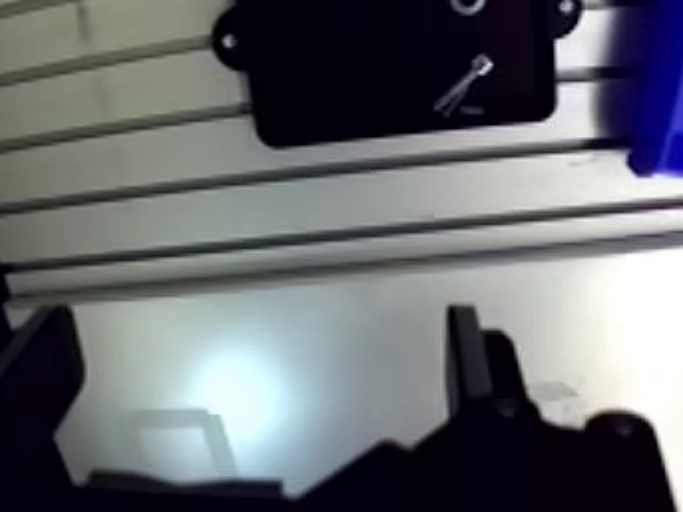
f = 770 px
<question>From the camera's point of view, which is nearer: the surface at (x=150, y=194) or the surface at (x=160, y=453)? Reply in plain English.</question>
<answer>The surface at (x=150, y=194) is the nearer one.</answer>
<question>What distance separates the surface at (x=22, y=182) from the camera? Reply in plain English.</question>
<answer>I'd say 21.6in.</answer>
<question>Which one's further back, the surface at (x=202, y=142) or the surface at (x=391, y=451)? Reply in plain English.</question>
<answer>The surface at (x=202, y=142) sits farther back.</answer>
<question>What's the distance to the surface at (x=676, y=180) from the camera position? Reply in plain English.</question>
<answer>About 20.2in.</answer>
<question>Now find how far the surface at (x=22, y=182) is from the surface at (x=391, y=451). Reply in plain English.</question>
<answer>I'd say 20.3in.</answer>
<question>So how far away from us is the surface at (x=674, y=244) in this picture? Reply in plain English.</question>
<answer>About 20.8in from the camera.</answer>
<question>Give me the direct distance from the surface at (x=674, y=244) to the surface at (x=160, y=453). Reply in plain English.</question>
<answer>That's roughly 18.0in.</answer>
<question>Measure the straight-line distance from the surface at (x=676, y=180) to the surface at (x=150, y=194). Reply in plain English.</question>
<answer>15.1in or so.</answer>
